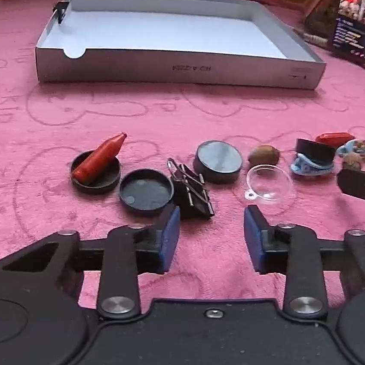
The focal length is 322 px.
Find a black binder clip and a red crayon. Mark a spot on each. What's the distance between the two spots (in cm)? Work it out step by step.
Black binder clip: at (192, 192), depth ~ 18.9 cm
Red crayon: at (99, 156), depth ~ 19.4 cm
Offset across the image ~ 6.3 cm
Depth offset = 19.4 - 18.9 = 0.5 cm
Distance = sqrt(offset across the image**2 + depth offset**2) = sqrt(6.3**2 + 0.5**2) = 6.3 cm
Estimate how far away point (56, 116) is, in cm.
24.0
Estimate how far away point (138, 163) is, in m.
0.218
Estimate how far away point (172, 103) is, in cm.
28.3
